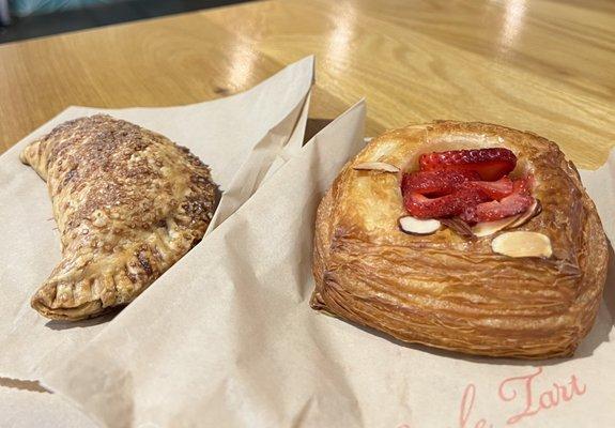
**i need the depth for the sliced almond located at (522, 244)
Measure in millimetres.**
303

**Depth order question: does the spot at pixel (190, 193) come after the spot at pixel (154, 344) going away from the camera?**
Yes.

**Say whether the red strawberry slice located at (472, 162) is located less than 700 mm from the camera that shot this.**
Yes.

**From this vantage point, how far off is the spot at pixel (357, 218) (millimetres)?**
326

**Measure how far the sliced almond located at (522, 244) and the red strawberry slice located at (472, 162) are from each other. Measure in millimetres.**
41

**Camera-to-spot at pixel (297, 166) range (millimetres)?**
369

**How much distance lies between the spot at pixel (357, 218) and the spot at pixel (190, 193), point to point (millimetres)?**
97

